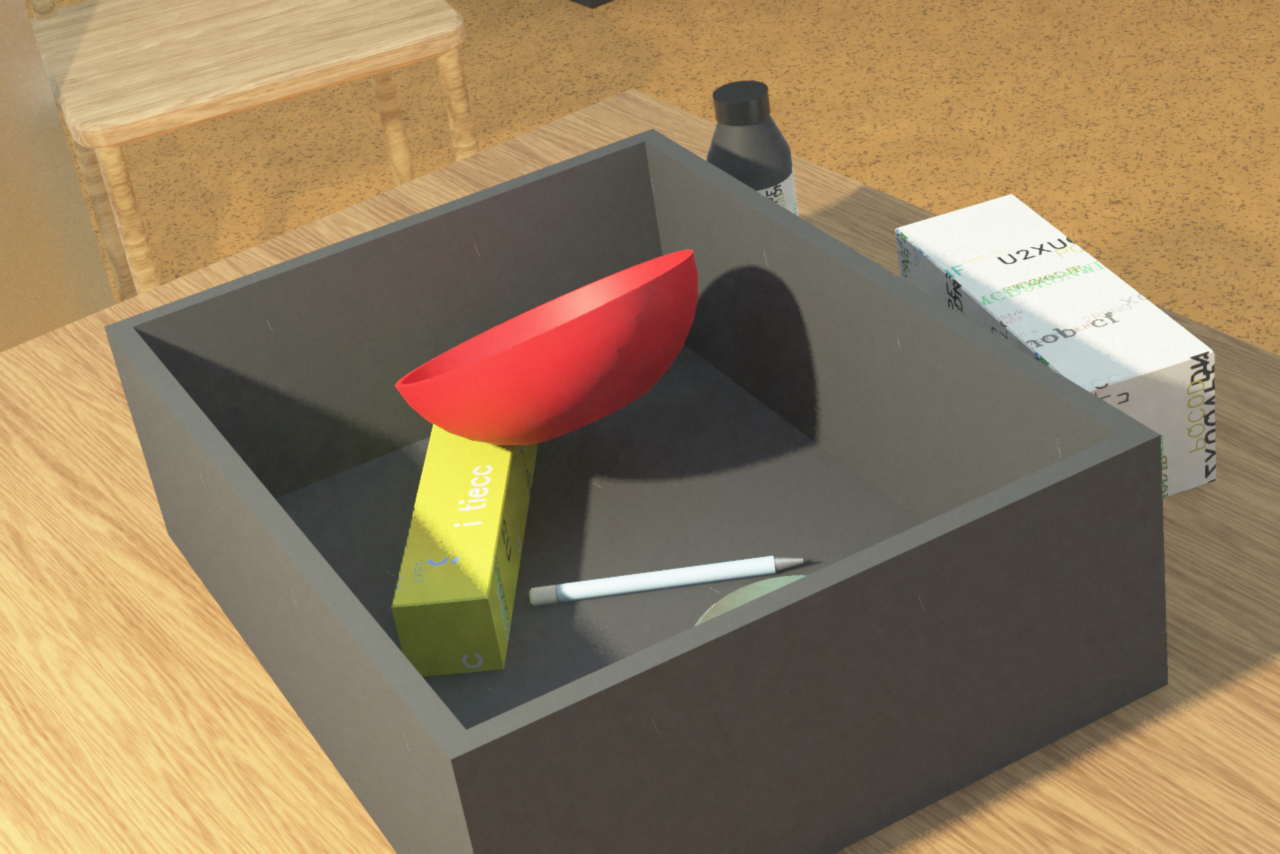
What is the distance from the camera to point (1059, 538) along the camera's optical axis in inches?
33.12

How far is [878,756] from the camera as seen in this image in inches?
33.12

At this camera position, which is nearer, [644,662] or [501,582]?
[644,662]

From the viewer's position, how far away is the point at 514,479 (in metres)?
1.052

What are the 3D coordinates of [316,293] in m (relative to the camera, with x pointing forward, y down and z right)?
(1.091, -0.065, -0.158)

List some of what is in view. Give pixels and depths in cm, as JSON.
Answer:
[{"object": "bowl", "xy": [562, 358], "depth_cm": 97.0}, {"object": "pen", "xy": [662, 579], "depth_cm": 100.6}]

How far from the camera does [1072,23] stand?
3359 mm

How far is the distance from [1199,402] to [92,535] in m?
0.548

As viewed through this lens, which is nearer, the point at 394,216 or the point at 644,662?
the point at 644,662

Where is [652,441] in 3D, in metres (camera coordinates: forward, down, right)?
(1.120, 0.007, 0.006)

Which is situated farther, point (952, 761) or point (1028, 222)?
point (1028, 222)

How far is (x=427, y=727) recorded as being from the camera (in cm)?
75.8

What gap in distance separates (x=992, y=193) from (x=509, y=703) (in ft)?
6.794

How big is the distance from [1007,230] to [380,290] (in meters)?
0.314

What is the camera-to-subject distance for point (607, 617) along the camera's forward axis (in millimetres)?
998

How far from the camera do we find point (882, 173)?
3014 millimetres

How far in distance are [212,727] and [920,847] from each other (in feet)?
1.058

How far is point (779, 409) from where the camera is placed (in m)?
1.121
